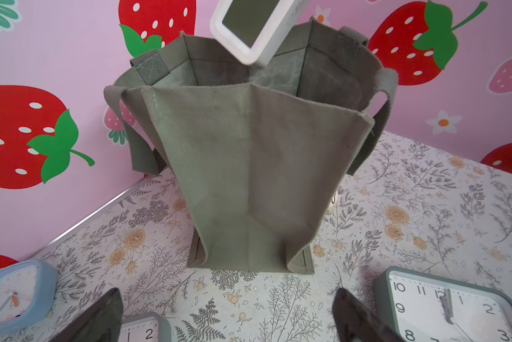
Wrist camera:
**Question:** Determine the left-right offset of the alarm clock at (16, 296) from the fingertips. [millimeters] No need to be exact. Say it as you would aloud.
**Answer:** left: three hundred forty-six millimetres

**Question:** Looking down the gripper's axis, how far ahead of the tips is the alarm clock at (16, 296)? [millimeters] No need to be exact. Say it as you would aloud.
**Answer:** one hundred sixty-one millimetres

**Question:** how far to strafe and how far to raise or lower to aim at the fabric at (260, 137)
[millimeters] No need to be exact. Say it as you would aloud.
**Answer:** right: twenty-six millimetres, up: twenty-eight millimetres

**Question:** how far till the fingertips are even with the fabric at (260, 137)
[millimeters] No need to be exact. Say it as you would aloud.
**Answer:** one hundred twenty-four millimetres

